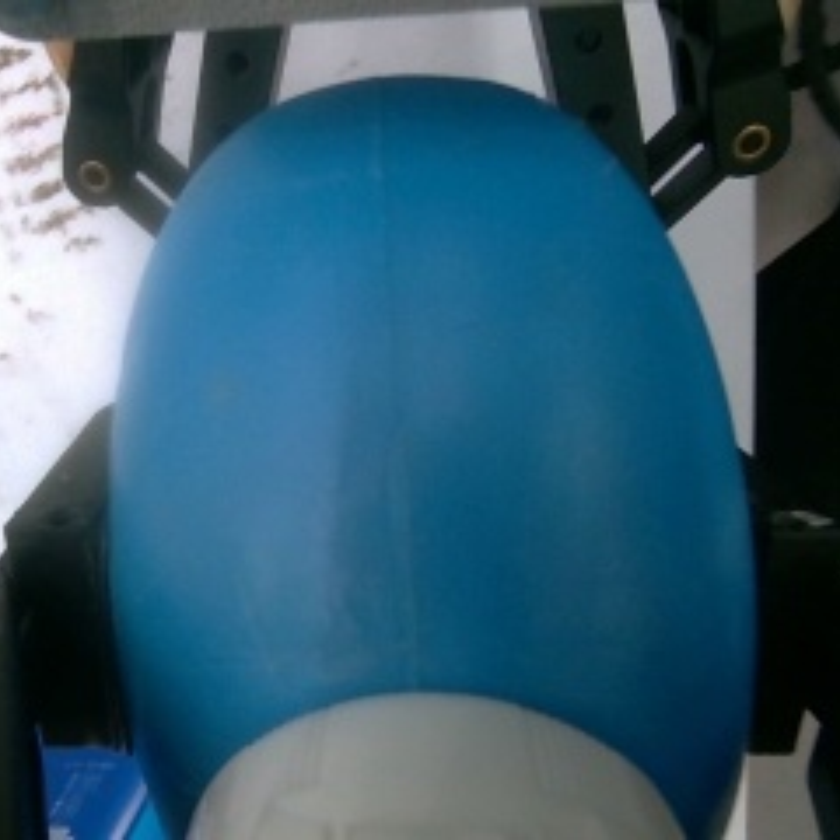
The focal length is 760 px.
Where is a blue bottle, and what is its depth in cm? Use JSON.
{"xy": [428, 435], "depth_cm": 6.5}
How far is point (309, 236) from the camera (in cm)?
7.0
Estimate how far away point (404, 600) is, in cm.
6.3
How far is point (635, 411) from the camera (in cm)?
6.7
